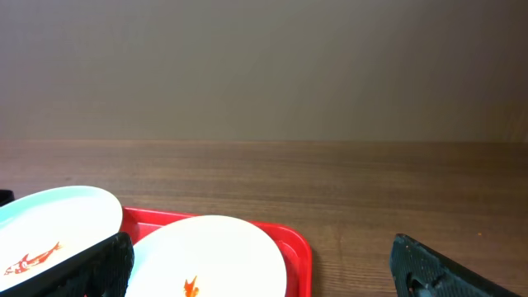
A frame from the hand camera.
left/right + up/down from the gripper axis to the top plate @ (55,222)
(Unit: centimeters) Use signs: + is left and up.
(+28.4, -17.3)
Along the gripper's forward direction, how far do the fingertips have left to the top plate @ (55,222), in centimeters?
21.4
